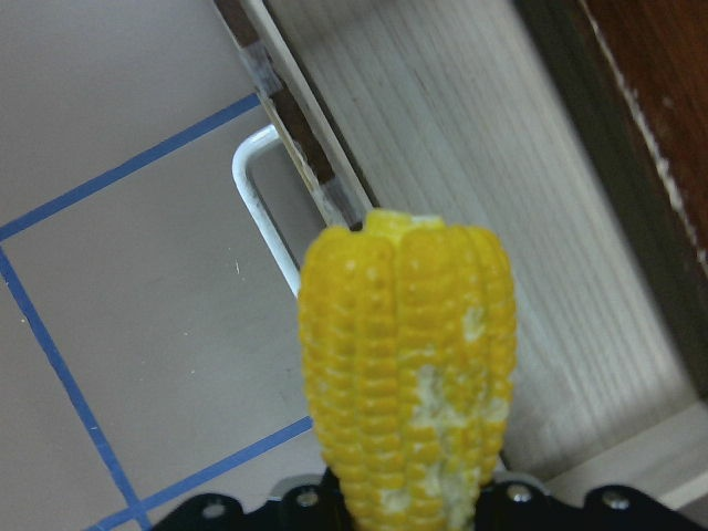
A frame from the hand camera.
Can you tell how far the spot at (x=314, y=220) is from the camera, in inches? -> 15.9
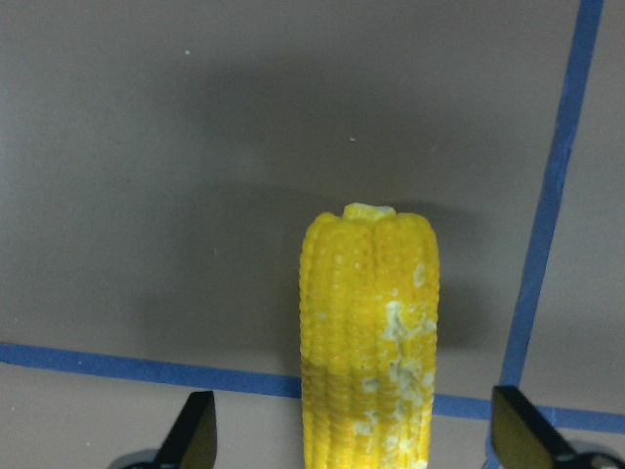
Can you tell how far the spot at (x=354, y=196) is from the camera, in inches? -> 7.4
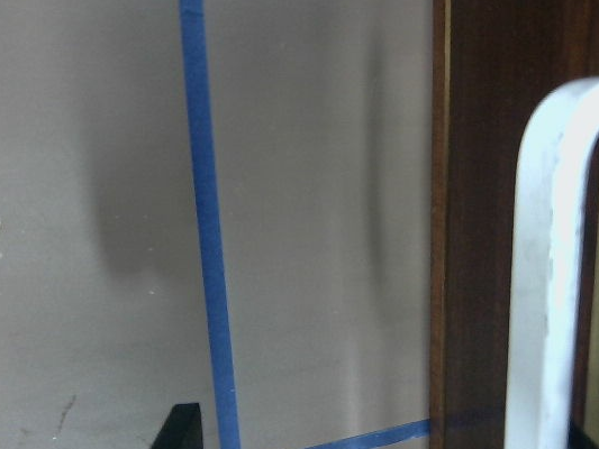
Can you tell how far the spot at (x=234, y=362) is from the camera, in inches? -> 10.0
